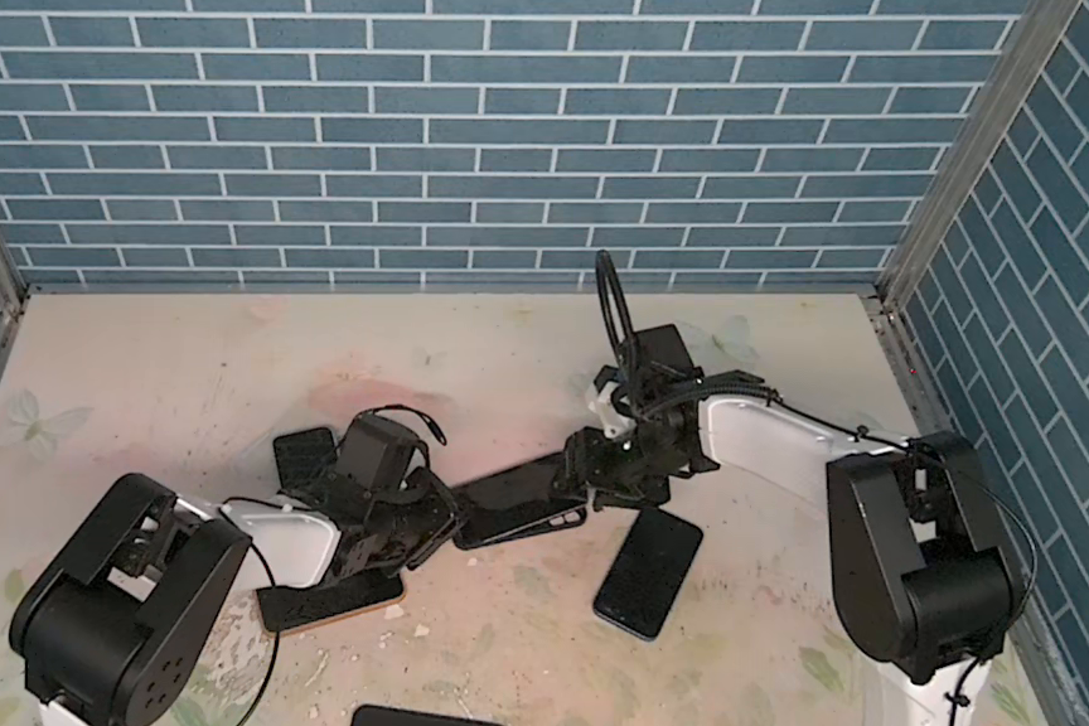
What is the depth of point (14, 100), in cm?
104.7
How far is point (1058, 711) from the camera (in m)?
0.907
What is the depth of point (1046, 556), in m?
0.989
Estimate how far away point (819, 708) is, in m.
0.891
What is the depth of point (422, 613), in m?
0.944
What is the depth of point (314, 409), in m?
1.115
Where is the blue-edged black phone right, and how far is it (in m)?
(635, 596), 0.967 m
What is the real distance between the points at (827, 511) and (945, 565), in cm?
7.3
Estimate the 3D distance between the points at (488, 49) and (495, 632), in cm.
61.2
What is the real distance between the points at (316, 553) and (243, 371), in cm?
48.8
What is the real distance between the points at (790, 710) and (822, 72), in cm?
67.7
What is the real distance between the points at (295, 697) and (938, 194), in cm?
96.0
